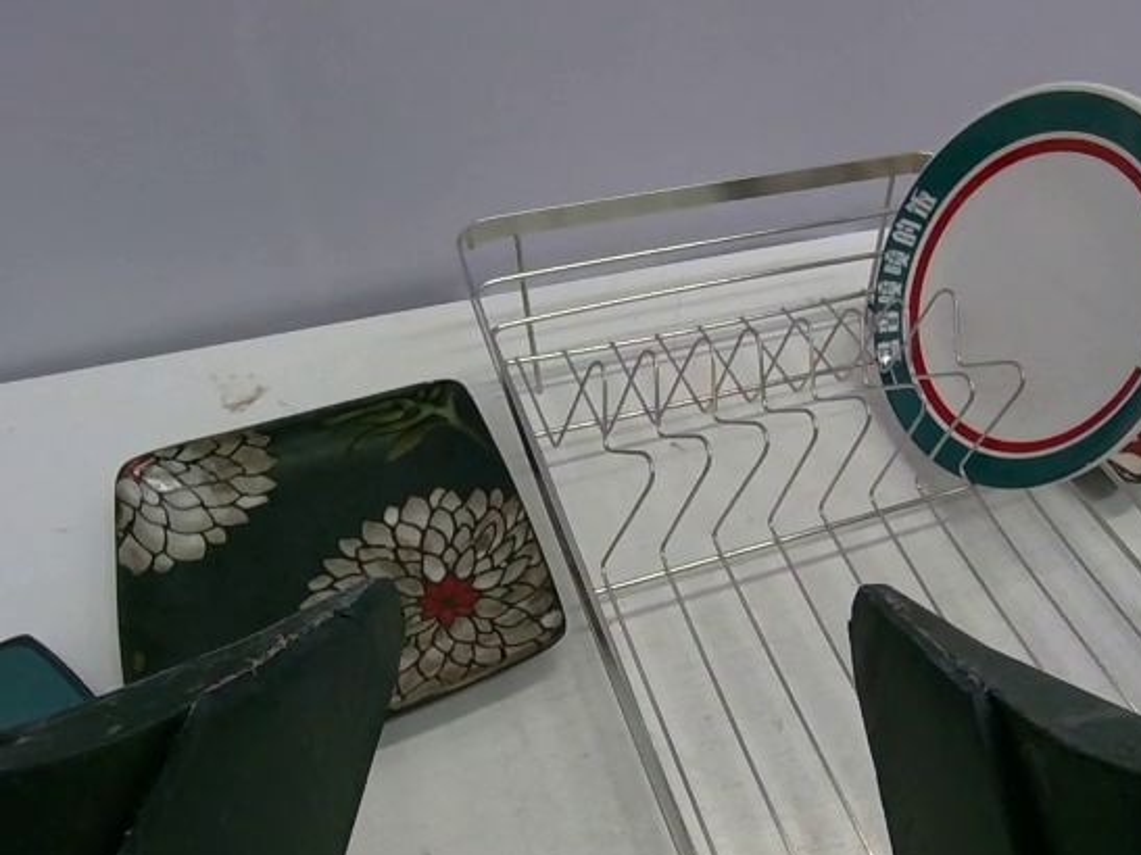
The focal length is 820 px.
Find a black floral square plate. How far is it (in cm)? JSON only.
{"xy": [253, 522], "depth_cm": 43.1}
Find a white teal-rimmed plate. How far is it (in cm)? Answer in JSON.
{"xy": [1054, 228], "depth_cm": 40.7}
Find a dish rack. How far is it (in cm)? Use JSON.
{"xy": [731, 474], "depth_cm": 48.3}
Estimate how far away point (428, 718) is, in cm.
38.1
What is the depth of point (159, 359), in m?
0.51
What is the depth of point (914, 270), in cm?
48.7
